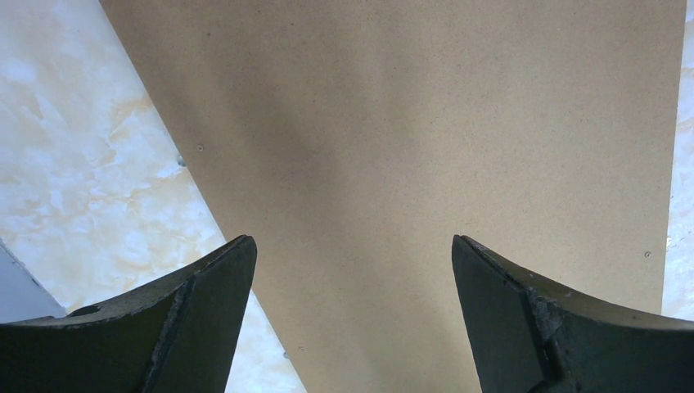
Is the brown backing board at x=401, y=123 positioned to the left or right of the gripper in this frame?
right
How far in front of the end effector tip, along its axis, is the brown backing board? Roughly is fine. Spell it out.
nine centimetres
